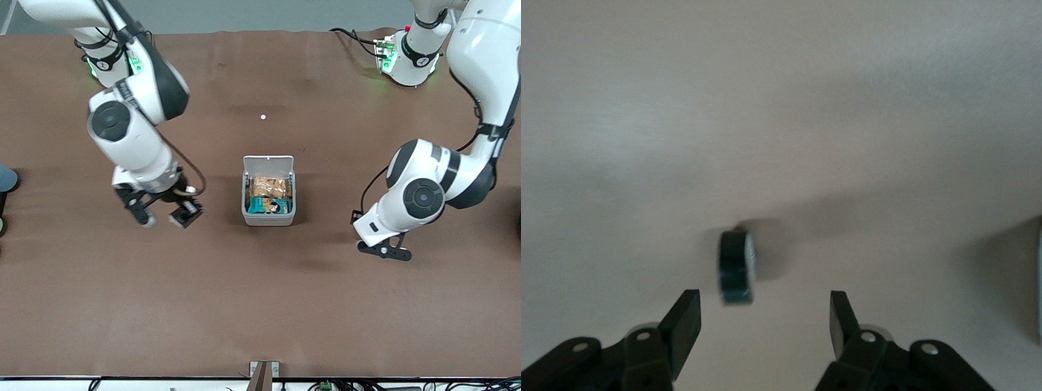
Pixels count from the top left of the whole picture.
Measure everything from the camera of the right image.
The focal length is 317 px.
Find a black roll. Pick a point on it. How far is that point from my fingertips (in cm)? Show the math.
Where the fingertips would meet: pixel (764, 318), depth ≈ 16.4 cm
Black roll: pixel (736, 267), depth ≈ 20.0 cm
Ahead = object depth - fingertip depth = 20.0 - 16.4 = 3.6 cm
Right of the fingertips ≈ -1.9 cm
Down from the fingertips ≈ -1.9 cm
Total distance = sqrt(ahead^2 + right^2 + down^2) = sqrt(3.6^2 + (-1.9)^2 + (-1.9)^2) = 4.5 cm
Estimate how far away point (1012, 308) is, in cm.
25.9
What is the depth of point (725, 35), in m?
0.206
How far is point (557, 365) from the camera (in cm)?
9.5
